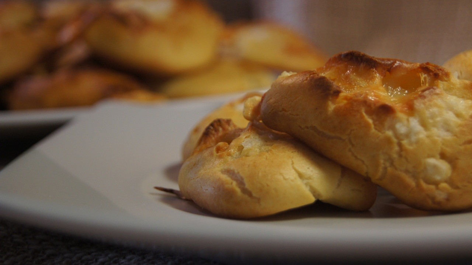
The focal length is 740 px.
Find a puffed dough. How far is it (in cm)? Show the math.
Position in the image: (264, 174)
Opposite edges: (183, 164), (375, 188)
Size in pixels = sqrt((375 - 183)^2 + (188 - 164)^2) = 193 px
Real size: about 7.5 cm
Distance from the camera = focal length * real size / size in pixels = 740 * 7.5 / 193 = 28.8 cm
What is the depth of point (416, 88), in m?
0.292
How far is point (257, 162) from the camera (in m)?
0.286
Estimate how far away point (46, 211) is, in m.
0.263
